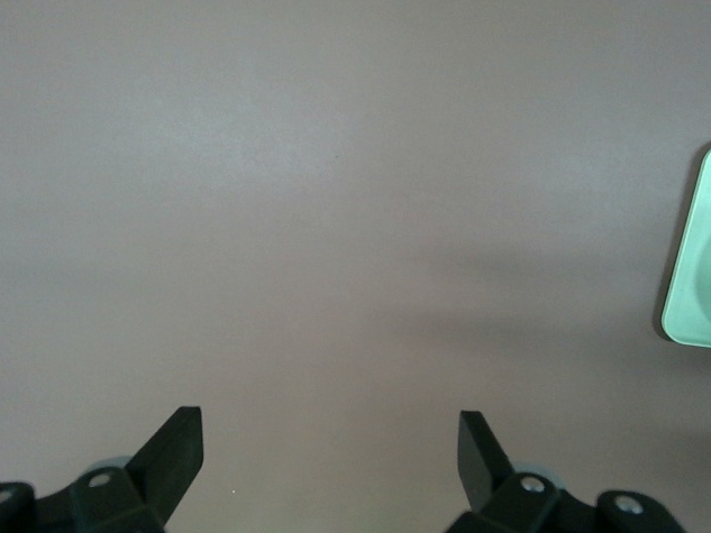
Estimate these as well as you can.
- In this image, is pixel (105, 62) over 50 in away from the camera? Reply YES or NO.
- NO
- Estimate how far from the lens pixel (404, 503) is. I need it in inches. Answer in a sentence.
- The camera is 24.6 in from pixel (404, 503).
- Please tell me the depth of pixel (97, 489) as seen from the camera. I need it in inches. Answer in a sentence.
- I'd estimate 4.0 in.
